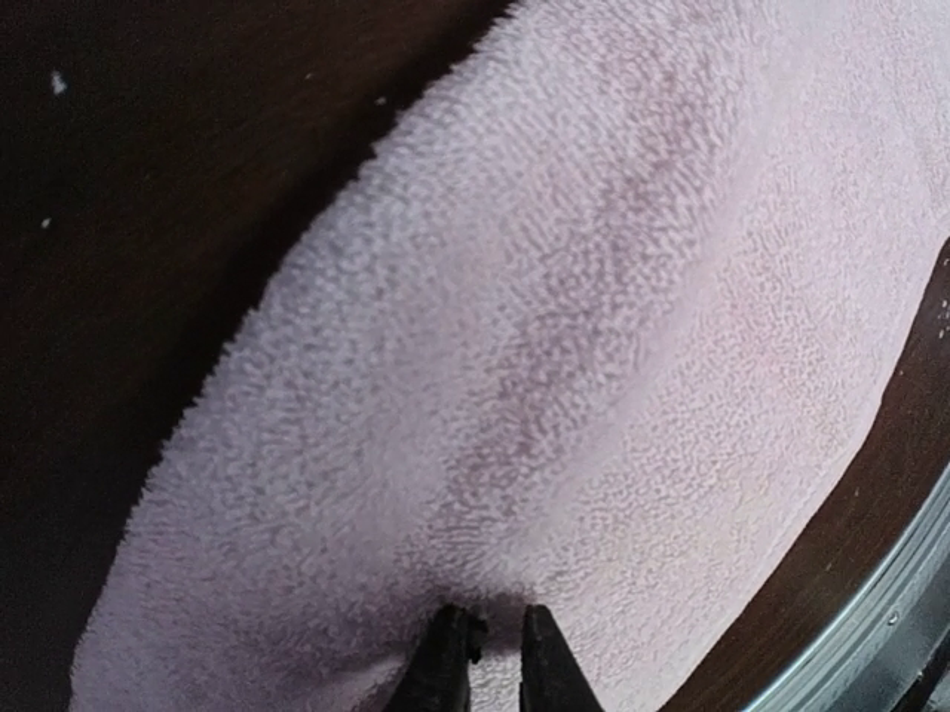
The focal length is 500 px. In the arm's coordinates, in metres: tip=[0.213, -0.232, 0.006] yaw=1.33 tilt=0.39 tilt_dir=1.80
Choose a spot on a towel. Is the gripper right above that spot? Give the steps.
Towel: pixel (569, 364)
Going straight down, the gripper lands at: (489, 622)
Error right in the image ≈ 0.015 m
Error up in the image ≈ 0.054 m
Image right, in the arm's axes = (cos(yaw), sin(yaw)) = (cos(1.33), sin(1.33)) = (0.238, 0.971)
Image up, in the arm's axes = (-sin(yaw), cos(yaw)) = (-0.971, 0.238)
Move = error right × image right + error up × image up = 0.015 × (0.238, 0.971) + 0.054 × (-0.971, 0.238) = (-0.049, 0.027) m
Goal = tip + move = (0.213, -0.232) + (-0.049, 0.027) = (0.164, -0.205) m
Length of the move = √((-0.049)² + 0.027²) = 0.056 m
Lined up (within 0.02 m)? 0.056 ≥ 0.02, so no
